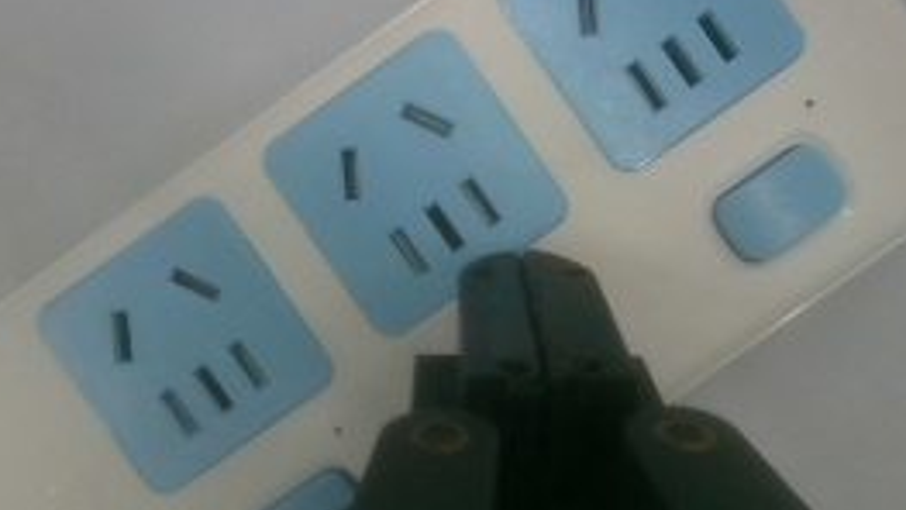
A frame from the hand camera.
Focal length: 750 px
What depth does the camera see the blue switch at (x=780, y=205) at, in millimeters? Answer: Depth: 108 millimeters.
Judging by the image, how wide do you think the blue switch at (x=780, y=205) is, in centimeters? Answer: Probably around 1 centimeter.
